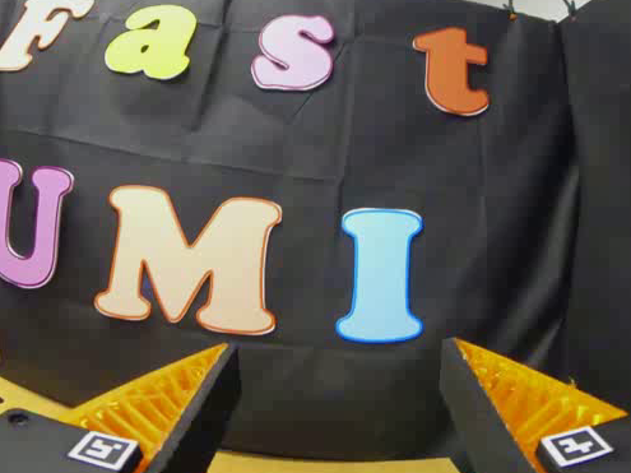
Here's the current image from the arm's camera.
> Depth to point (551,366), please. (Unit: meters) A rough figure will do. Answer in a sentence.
The camera sees point (551,366) at a depth of 0.83 meters.
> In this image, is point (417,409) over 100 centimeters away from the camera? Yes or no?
No
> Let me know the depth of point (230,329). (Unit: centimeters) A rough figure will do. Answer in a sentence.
Point (230,329) is at a depth of 76 centimeters.
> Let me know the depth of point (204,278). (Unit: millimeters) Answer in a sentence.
Seen from the camera, point (204,278) lies at a depth of 767 millimeters.
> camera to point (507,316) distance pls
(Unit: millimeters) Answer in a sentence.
From the lens, point (507,316) is about 818 millimeters away.
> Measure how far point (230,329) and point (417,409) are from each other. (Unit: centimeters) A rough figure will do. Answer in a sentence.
The distance of point (230,329) from point (417,409) is about 42 centimeters.
